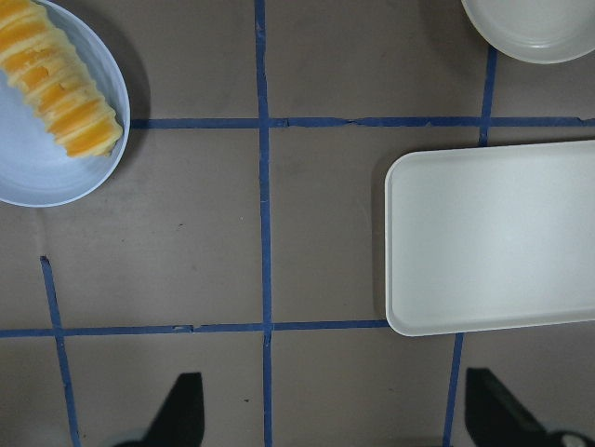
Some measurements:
The point at (310, 426) has a depth from the camera of 563 millimeters.
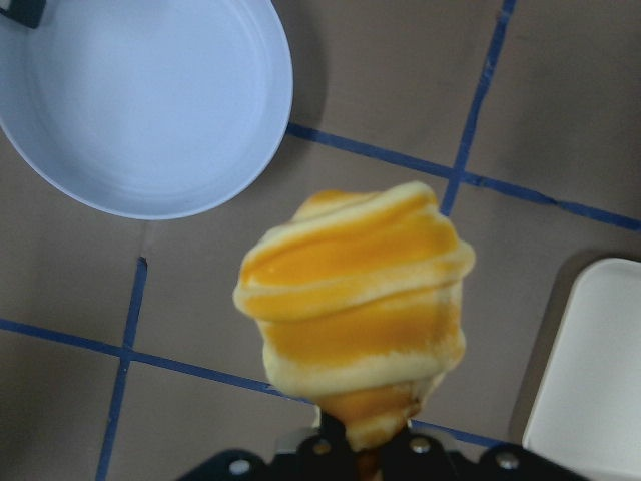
The point at (175, 118) has a depth from the camera of 393 millimeters.
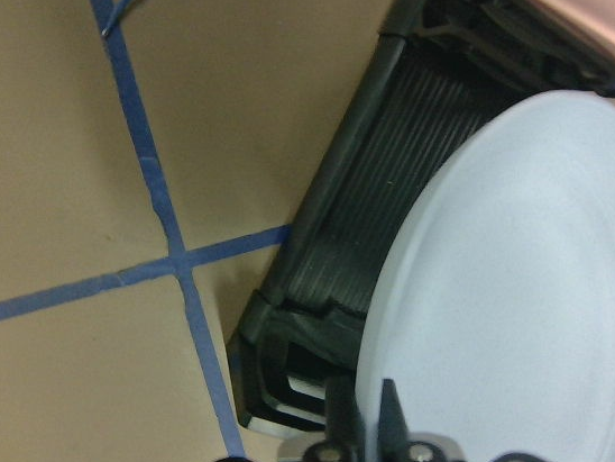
The point at (132, 27) has a depth from the camera of 265 millimeters.
